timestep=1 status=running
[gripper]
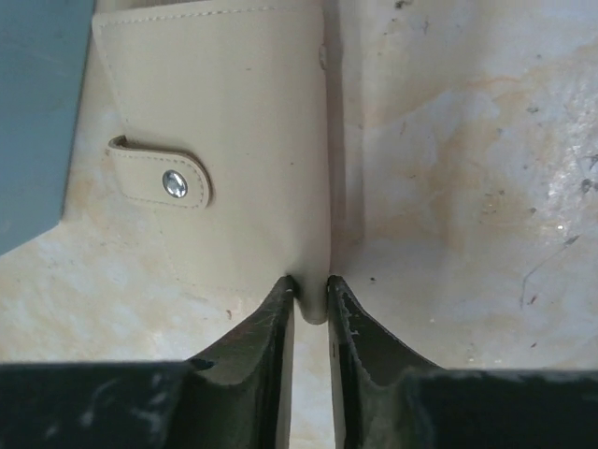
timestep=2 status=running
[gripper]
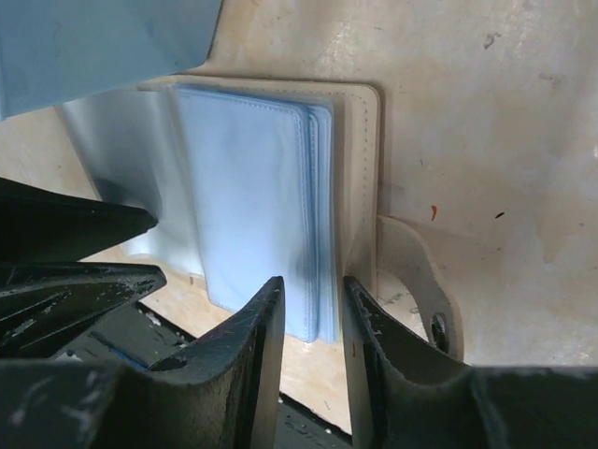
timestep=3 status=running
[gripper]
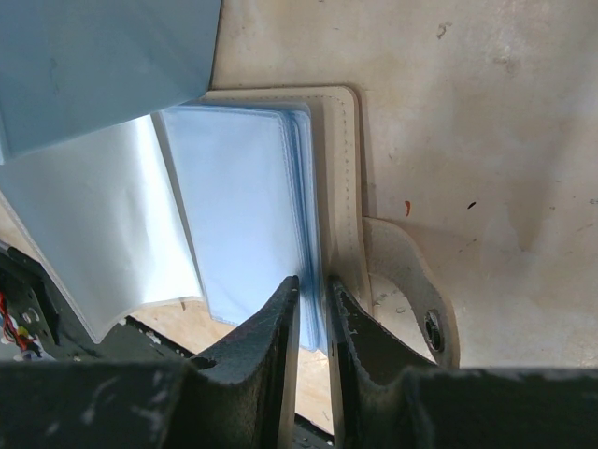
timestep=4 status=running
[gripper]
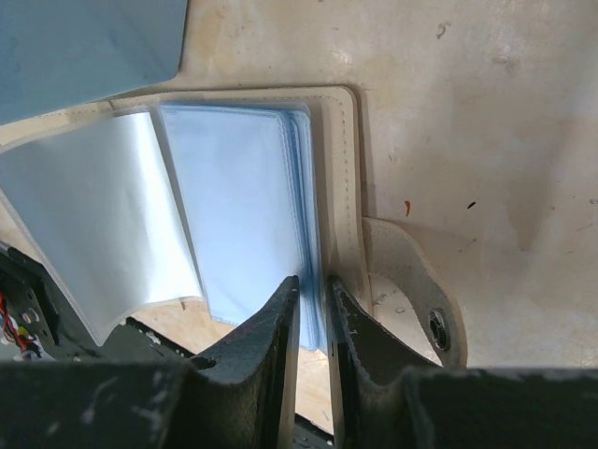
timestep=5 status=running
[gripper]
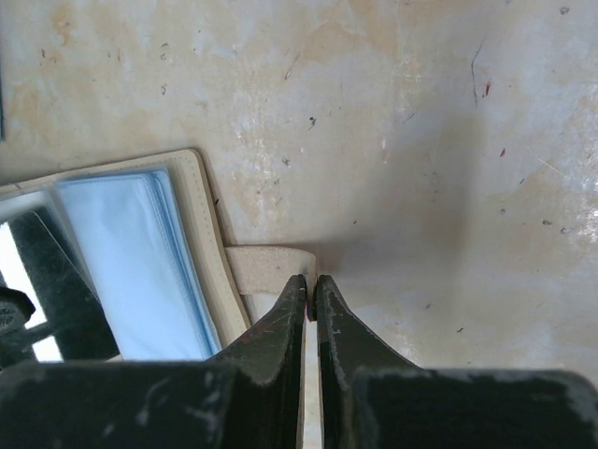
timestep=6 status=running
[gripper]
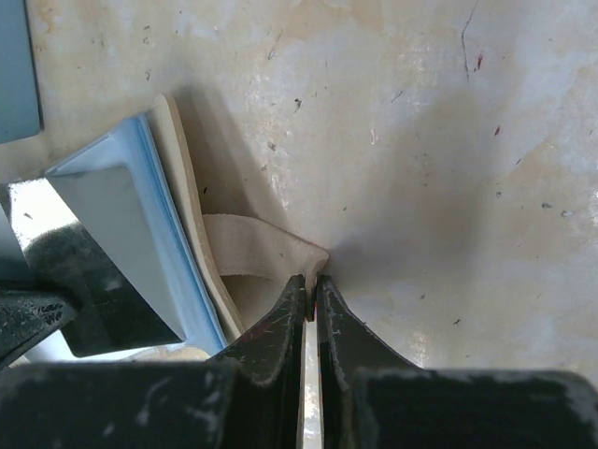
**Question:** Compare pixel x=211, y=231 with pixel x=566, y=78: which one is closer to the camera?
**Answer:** Pixel x=566, y=78

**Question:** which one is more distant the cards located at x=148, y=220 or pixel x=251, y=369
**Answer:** The cards located at x=148, y=220

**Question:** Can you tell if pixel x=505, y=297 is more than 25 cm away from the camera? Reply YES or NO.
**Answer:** NO

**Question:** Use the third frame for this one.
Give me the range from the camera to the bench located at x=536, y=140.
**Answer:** ~9.4 cm

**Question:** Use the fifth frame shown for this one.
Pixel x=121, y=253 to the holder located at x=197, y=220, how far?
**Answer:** ~4.3 cm

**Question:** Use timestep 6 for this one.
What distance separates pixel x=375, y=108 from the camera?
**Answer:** ~11.9 cm

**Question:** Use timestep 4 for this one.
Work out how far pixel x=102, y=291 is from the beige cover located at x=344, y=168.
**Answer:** ~12.2 cm

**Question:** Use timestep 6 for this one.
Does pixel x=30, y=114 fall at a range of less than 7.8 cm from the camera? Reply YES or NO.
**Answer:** NO

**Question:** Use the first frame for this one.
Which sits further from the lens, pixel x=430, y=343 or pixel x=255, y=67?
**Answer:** Pixel x=430, y=343

